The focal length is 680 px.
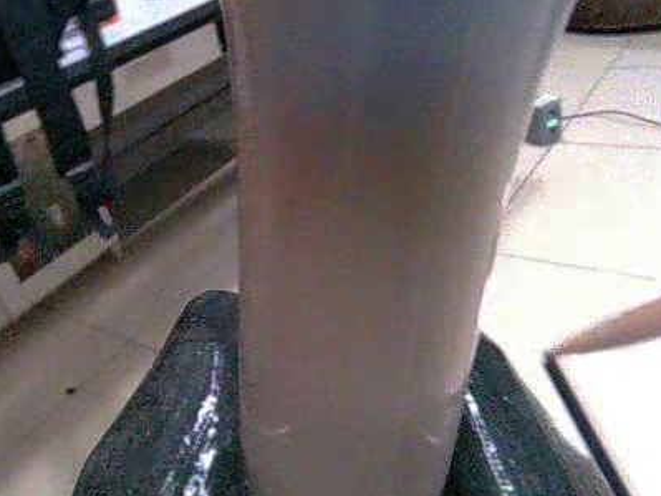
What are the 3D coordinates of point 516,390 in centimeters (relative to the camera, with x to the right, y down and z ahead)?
(1.8, 1.4, 6.9)

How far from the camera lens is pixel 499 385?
0.223 feet

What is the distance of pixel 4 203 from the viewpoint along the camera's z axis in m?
0.561

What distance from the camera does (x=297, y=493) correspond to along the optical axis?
62mm

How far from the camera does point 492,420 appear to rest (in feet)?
0.208

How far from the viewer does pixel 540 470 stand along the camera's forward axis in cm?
6.0

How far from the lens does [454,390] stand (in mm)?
61

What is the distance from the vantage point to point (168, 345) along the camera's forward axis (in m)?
0.072

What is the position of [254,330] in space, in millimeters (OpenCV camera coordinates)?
(-7, 7, 59)

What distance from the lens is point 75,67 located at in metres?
0.666

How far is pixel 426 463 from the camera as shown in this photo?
0.200 ft

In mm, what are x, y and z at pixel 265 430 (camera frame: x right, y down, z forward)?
(-6, 17, 61)
